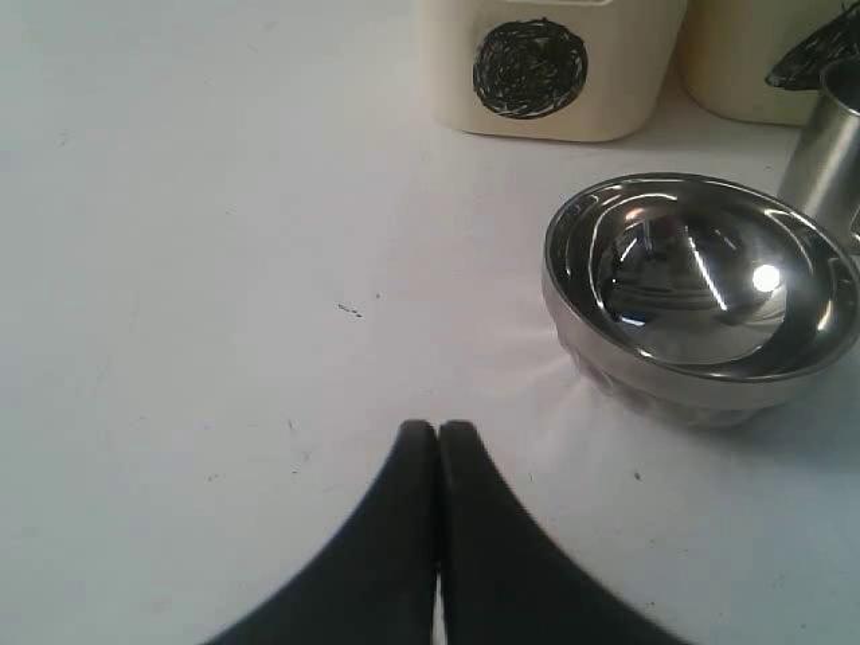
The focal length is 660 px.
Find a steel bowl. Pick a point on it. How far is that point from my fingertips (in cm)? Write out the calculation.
Where the fingertips would meet: at (437, 468), depth: about 12.0 cm
Steel bowl: at (700, 296), depth: about 27.5 cm
Ahead = object depth - fingertip depth = 27.5 - 12.0 = 15.5 cm
Right of the fingertips: about 11.1 cm
Down from the fingertips: about -3.0 cm
Distance = sqrt(ahead^2 + right^2 + down^2) = sqrt(15.5^2 + 11.1^2 + (-3.0)^2) = 19.3 cm
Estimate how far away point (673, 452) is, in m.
0.267
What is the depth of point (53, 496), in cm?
25.8
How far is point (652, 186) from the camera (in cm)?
29.0
